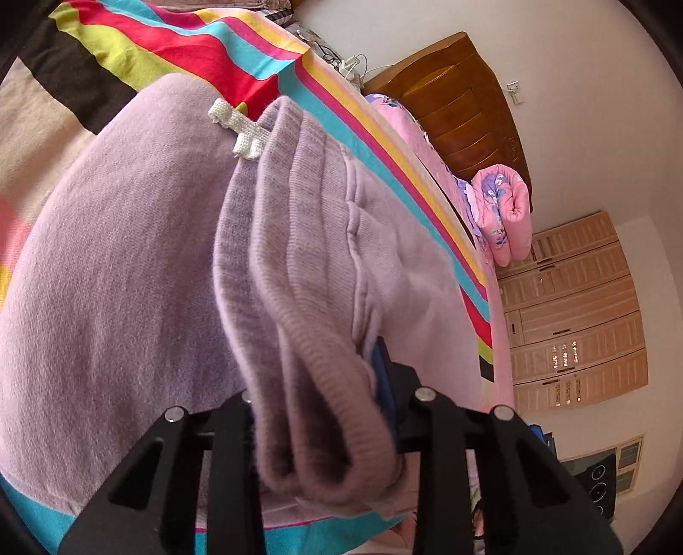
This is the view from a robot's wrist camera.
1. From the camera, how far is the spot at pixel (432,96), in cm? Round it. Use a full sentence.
Measured from the camera, the spot at pixel (432,96) is 110 centimetres away.
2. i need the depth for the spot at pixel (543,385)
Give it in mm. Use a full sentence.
The spot at pixel (543,385) has a depth from the camera of 1921 millimetres.
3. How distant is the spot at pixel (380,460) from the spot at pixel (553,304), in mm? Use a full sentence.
A straight line from the spot at pixel (553,304) to the spot at pixel (380,460) would be 2951 millimetres long.
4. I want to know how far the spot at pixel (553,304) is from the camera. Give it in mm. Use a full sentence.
The spot at pixel (553,304) appears at a camera distance of 2055 millimetres.
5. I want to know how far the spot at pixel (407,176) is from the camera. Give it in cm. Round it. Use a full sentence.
In this image, the depth of the spot at pixel (407,176) is roughly 40 centimetres.
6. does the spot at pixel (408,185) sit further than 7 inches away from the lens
yes
